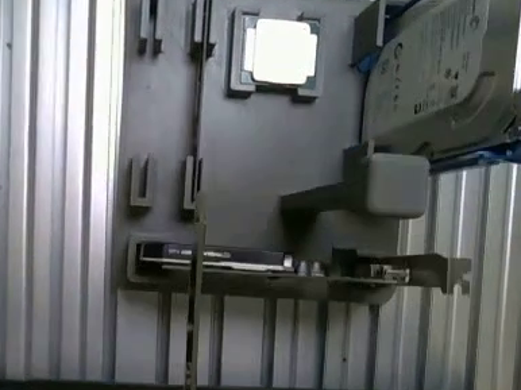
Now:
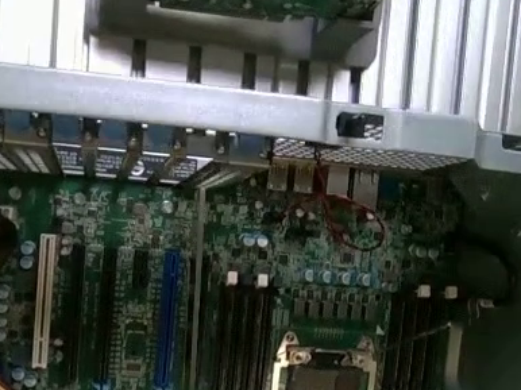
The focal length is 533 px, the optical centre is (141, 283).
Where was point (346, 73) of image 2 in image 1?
[365, 309]
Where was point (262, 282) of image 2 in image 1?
out of view
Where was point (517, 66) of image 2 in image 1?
out of view
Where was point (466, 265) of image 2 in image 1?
out of view
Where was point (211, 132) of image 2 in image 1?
out of view
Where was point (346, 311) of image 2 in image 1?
out of view
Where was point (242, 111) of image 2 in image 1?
out of view
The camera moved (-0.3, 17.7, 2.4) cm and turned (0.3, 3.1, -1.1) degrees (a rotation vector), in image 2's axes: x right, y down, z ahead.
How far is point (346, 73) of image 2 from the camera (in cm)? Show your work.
Match in image 1: (365, 309)
Lens distortion: small
Without the rotation = (365, 309) rotated by (-0.3, -3.1, 1.1) degrees = (331, 315)
Parallax in y = 315 - 73 = 242 px
Pixels from centre = 315 - 283 = 32 px
Depth = (focal length * move down - pixels from centre * move ahead) / parallax = (533 * 17.7 - 32 * 2.4) / 242 = (9434.1 - 76.8) / 242 = 9357.3 / 242 = 38.7 cm
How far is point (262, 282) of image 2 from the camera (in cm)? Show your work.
Match in image 1: out of view, so can't triangulate
Estimated depth ≈ 34.8 cm
